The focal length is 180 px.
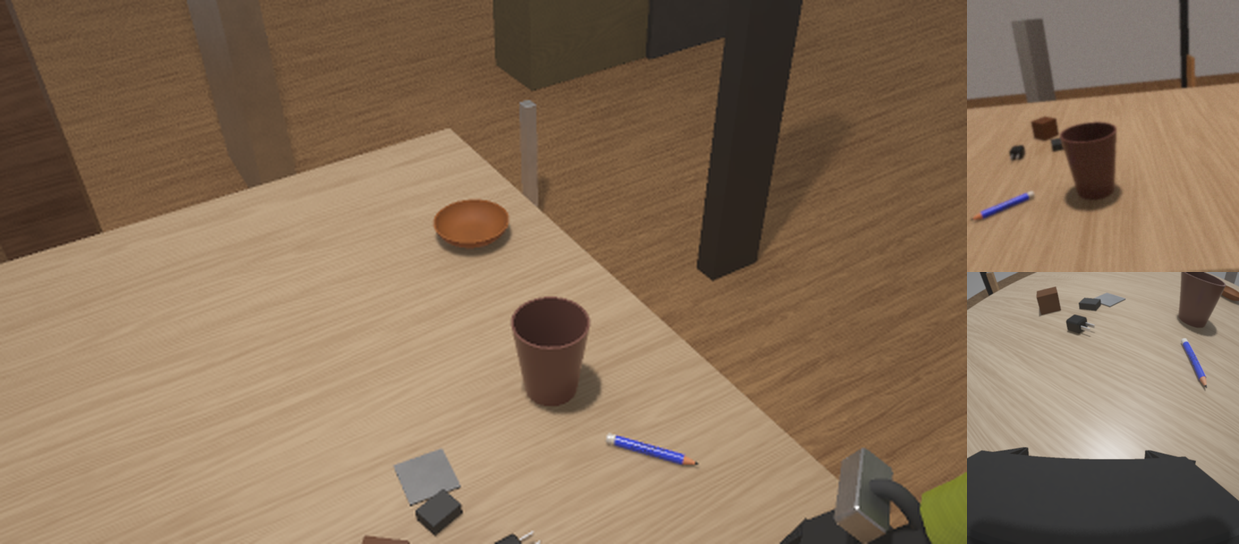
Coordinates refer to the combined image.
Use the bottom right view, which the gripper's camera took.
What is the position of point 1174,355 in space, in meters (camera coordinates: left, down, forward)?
(-0.108, -0.077, 0.249)

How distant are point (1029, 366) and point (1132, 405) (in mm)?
157

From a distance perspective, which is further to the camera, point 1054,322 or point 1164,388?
point 1054,322

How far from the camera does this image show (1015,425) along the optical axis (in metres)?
0.19

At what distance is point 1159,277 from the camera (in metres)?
0.46

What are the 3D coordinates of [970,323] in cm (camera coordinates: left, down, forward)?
(35.3, -23.0, 35.3)

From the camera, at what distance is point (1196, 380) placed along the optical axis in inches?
8.81

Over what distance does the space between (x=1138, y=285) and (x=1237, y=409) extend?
404 mm

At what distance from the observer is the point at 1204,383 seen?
0.697 ft

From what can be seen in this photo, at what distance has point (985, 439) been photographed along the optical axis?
183mm

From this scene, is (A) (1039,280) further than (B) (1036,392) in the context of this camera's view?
Yes

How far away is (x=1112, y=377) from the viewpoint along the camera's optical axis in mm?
228

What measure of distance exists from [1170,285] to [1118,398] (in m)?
0.45

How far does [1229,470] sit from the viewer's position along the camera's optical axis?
0.16m

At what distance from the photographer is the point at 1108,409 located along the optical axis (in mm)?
203

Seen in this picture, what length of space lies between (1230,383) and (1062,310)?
33.8 cm

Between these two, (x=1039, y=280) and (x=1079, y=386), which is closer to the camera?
(x=1079, y=386)
